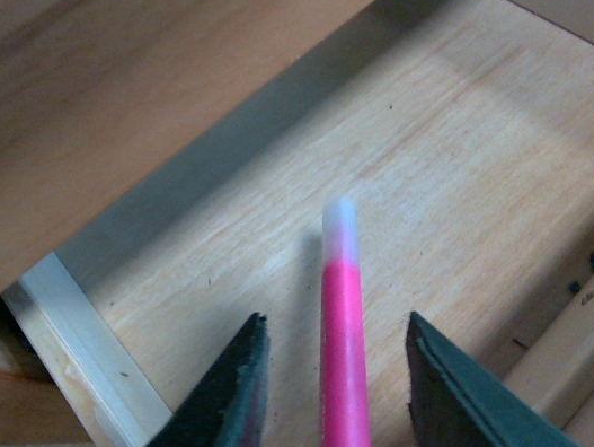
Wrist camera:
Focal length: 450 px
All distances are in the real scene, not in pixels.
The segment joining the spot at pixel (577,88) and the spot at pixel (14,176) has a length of 290 mm.
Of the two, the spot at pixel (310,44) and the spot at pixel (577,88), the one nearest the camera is the spot at pixel (310,44).
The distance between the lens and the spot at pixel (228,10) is 123 mm.
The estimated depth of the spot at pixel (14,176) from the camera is 111 mm.
